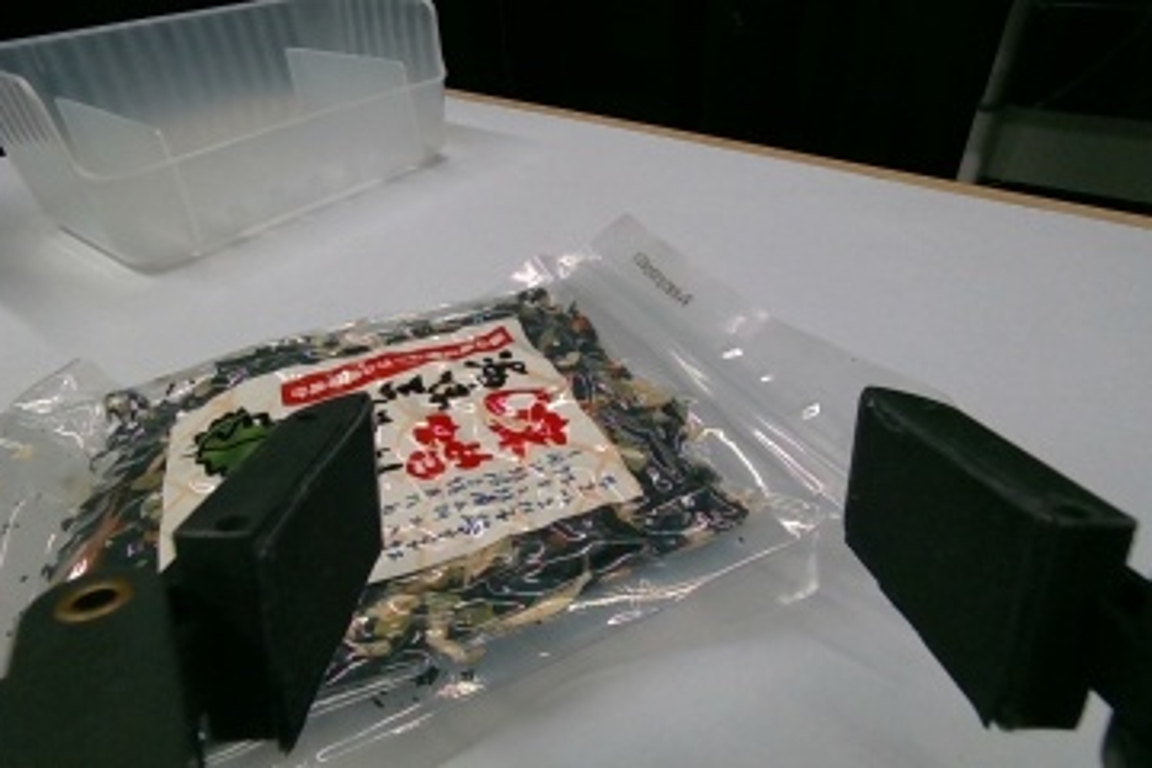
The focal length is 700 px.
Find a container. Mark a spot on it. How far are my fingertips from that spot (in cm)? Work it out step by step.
Where the fingertips would meet: pixel (610, 437), depth: about 11.2 cm
Container: pixel (200, 123), depth: about 44.8 cm
Forward = object depth - fingertip depth = 44.8 - 11.2 = 33.6 cm
Right of the fingertips: about -23.9 cm
Down from the fingertips: about -17.9 cm
Distance = sqrt(forward^2 + right^2 + down^2) = sqrt(33.6^2 + (-23.9)^2 + (-17.9)^2) = 45.0 cm
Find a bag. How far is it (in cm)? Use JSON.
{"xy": [408, 465], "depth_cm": 19.0}
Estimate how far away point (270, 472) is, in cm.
7.8
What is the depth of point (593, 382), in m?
0.221
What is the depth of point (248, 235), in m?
0.371
